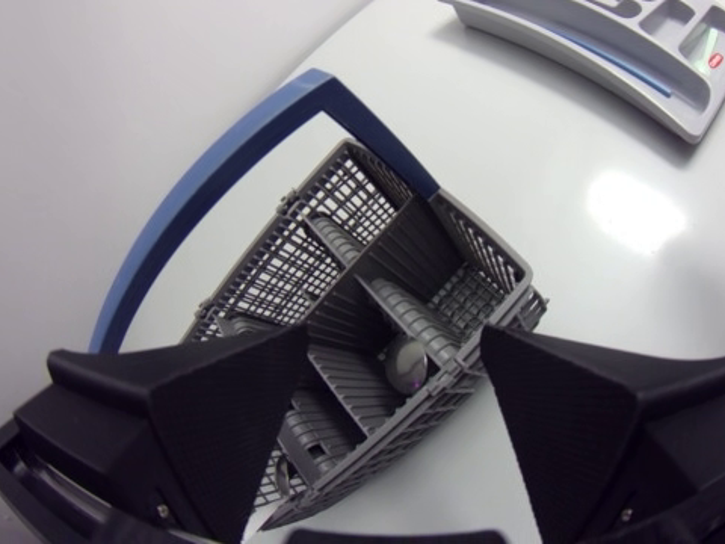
Along the camera's viewing axis, point (x=351, y=171) is 22.9 centimeters out.
Along the camera's viewing axis, the blue handle near (x=200, y=191) is 9.7 centimeters out.
Along the camera's viewing axis, point (x=393, y=231) is 17.8 centimeters out.
Along the camera's viewing axis, point (x=239, y=52) is 45.2 centimeters out.
Along the camera's viewing axis, point (x=526, y=244) is 24.9 centimeters out.
Along the camera's viewing axis, point (x=272, y=37) is 46.7 centimeters out.
